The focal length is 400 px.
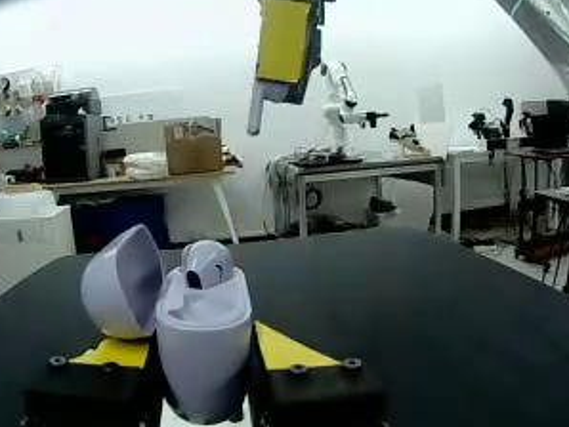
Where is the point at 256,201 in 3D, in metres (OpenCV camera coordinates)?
(-0.217, -0.097, 3.171)

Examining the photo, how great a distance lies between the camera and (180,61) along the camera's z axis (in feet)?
9.598

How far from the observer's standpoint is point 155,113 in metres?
2.937

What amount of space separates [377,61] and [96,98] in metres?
2.271

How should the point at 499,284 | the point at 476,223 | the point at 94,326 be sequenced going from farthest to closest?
the point at 476,223, the point at 499,284, the point at 94,326

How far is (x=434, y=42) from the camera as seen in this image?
10.541 ft

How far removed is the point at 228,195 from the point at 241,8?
5.013 feet

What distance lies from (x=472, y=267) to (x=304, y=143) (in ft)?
8.914

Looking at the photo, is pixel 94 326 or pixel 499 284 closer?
pixel 94 326

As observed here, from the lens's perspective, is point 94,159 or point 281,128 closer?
point 94,159

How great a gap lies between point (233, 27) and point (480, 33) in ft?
7.703

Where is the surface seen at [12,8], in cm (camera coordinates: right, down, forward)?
(-235.6, -181.3, 262.3)

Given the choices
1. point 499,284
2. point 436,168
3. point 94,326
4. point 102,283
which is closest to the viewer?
point 102,283

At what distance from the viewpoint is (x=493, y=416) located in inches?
8.98

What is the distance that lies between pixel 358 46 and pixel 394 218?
143.4 centimetres

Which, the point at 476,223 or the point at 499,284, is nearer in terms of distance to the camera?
the point at 499,284

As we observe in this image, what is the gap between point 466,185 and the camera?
135.79 inches

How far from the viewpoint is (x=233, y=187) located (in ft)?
10.259

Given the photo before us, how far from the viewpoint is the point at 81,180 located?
248.6cm

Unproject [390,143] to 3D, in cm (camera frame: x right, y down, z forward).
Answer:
(81.0, -50.6, 294.3)

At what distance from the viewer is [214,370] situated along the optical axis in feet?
0.356

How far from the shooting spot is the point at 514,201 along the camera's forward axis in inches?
136.06

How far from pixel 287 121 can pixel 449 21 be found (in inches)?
73.03
